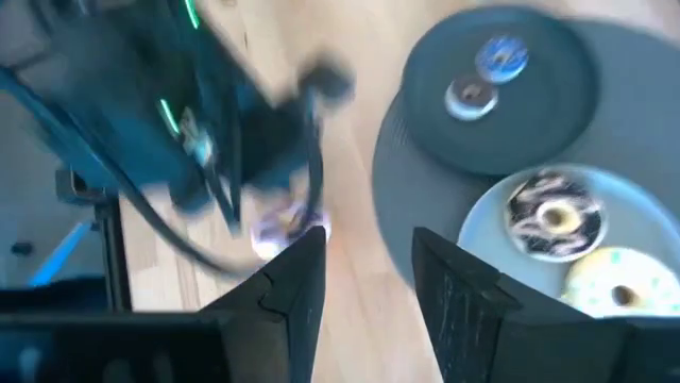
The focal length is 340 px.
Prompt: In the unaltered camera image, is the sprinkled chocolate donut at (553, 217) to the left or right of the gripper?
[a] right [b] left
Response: a

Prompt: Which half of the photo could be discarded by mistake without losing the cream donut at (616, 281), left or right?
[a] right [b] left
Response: b

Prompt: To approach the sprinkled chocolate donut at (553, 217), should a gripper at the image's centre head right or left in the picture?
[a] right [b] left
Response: a

